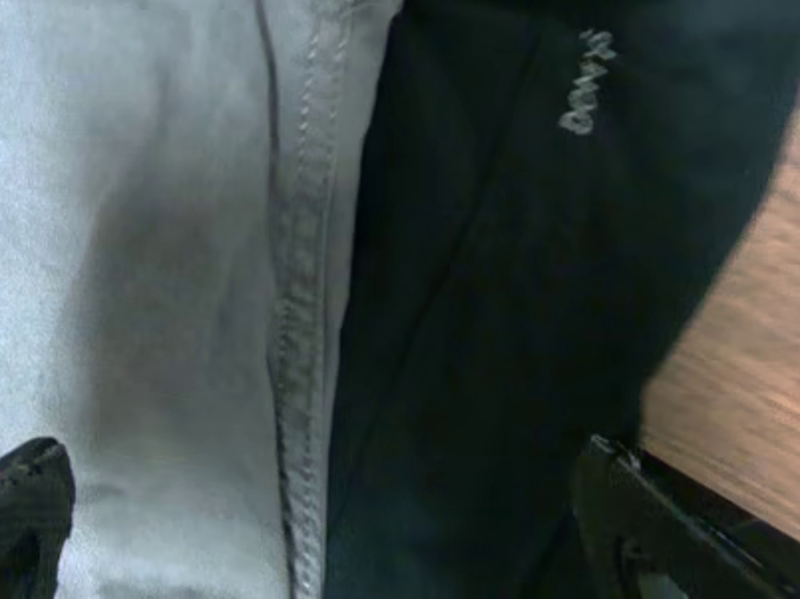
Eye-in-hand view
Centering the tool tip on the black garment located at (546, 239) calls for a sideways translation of 56 millimetres right.
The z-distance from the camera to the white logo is 166 millimetres.
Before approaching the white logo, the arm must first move 65 millimetres right and 27 millimetres up.
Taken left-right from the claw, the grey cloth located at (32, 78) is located 65 millimetres left.
